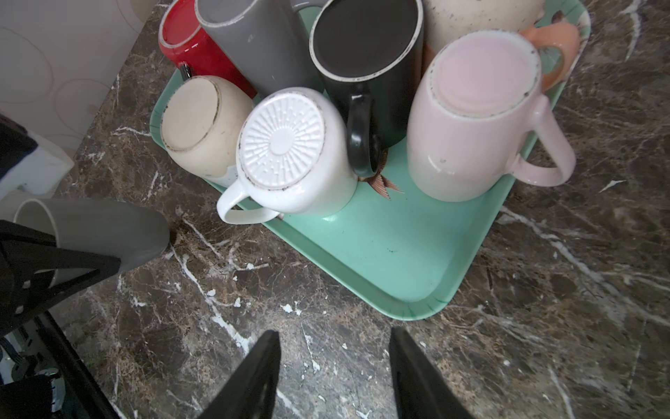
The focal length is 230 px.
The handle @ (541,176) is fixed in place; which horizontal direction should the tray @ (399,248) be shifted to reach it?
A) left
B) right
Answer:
B) right
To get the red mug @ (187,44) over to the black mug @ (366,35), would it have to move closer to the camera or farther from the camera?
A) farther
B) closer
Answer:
B) closer
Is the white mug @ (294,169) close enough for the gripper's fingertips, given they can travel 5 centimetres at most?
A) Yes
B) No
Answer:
B) No
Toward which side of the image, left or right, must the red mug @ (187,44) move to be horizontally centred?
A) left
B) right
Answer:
B) right
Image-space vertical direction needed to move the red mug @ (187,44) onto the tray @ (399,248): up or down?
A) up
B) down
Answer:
B) down
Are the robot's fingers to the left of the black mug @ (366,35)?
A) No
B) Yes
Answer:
B) Yes
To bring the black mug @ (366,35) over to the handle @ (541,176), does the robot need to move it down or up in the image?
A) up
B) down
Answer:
B) down
